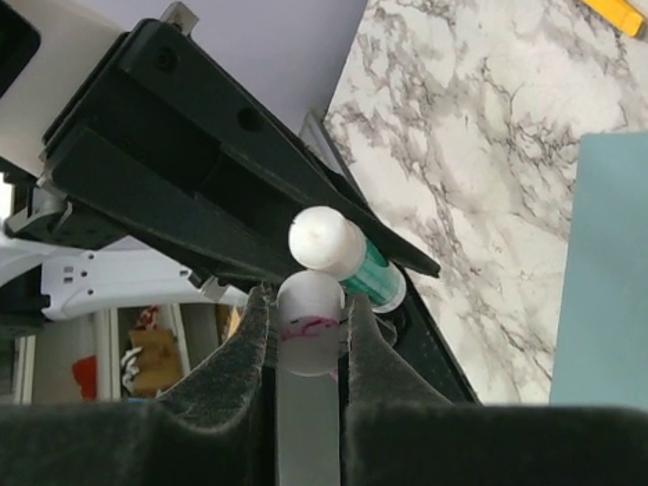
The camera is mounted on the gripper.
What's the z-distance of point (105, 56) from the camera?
18.7 centimetres
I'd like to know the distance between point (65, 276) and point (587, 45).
47.9 centimetres
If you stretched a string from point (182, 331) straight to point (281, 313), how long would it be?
260.8 centimetres
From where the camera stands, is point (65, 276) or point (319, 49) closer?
Point (65, 276)
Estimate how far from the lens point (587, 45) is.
37.2 centimetres
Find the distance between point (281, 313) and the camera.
12.6 centimetres
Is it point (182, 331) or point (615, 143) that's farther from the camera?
Point (182, 331)
